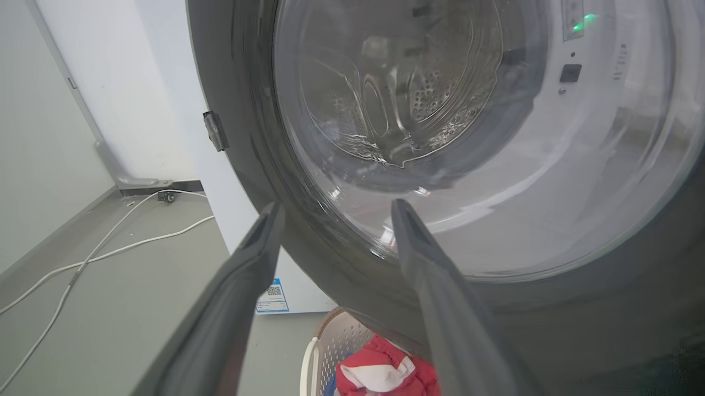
<question>I'd like the distance from the camera to the spot at pixel 91,145. I need it in centimetres. Round it.</question>
<answer>93 cm</answer>
<question>how much farther is the spot at pixel 49,225 compared to the spot at pixel 161,47
I need it in centimetres. Round it.</question>
<answer>48 cm</answer>
<question>Farther one, the spot at pixel 99,376 or the spot at pixel 572,70?</question>
<answer>the spot at pixel 99,376</answer>
<question>Could you estimate how far the spot at pixel 99,72 is from the camera (centimetres)? Round it.</question>
<answer>84 cm</answer>
